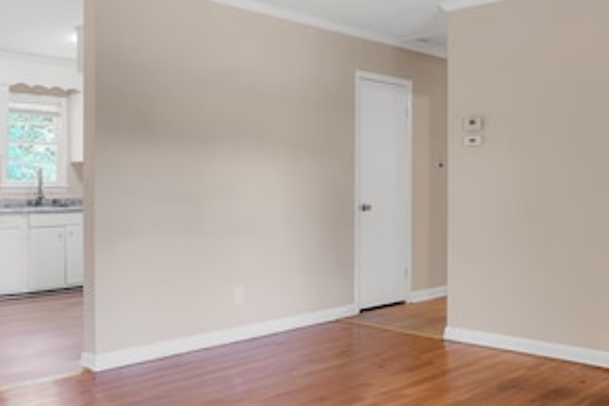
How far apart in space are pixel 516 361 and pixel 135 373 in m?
2.48

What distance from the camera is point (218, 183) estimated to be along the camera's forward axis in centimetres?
483

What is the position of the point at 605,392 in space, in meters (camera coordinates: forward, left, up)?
(4.25, -1.62, -1.05)

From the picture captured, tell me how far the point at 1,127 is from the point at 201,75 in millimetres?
3105

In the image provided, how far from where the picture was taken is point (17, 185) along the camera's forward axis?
7.03 metres

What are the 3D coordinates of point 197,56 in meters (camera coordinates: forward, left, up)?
(4.61, 0.74, 1.01)

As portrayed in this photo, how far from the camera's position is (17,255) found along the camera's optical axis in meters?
6.37

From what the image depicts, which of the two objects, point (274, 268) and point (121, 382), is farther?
point (274, 268)

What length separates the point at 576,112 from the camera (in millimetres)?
4817

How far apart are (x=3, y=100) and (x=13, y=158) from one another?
76cm

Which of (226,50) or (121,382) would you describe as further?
(226,50)

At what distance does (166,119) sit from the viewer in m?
4.44

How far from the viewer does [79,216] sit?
6839 millimetres

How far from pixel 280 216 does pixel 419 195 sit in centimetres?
201

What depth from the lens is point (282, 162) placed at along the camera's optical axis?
5374 mm

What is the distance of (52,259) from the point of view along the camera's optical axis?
6682 mm

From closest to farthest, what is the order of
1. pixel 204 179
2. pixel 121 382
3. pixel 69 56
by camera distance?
pixel 121 382 < pixel 204 179 < pixel 69 56

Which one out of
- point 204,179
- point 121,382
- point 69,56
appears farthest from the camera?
point 69,56

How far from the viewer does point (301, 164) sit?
5540mm

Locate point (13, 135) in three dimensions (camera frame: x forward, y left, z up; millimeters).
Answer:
(7086, 3222, 748)

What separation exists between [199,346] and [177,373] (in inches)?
23.7

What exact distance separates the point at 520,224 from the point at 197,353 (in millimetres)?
2367

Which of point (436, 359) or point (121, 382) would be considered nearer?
point (121, 382)
